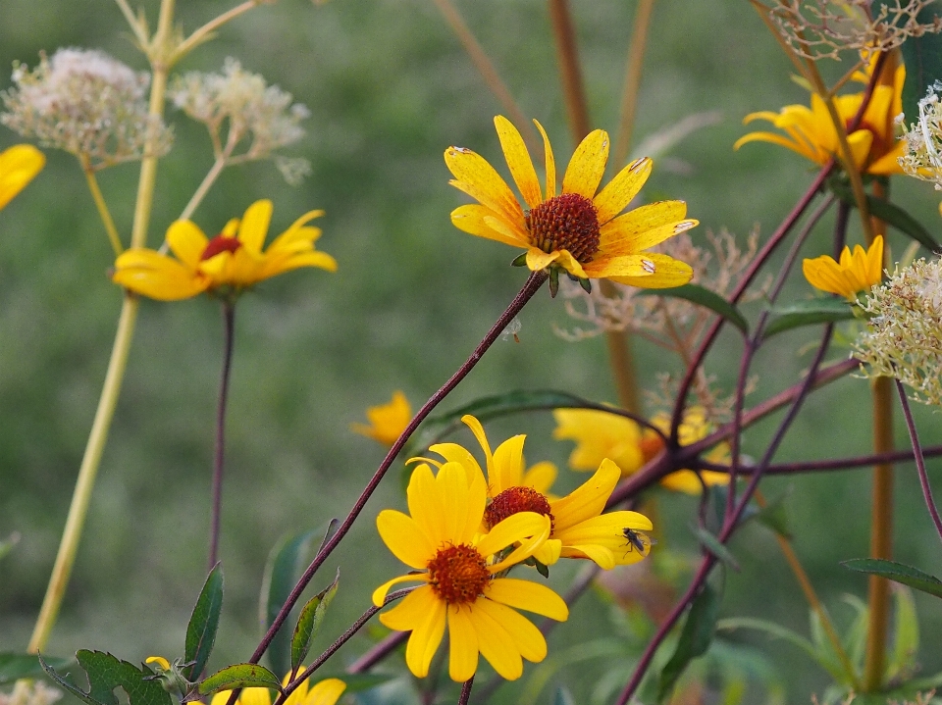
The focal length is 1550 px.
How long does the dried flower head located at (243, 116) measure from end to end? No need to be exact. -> 5 centimeters.
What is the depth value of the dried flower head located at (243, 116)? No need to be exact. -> 45 centimeters.
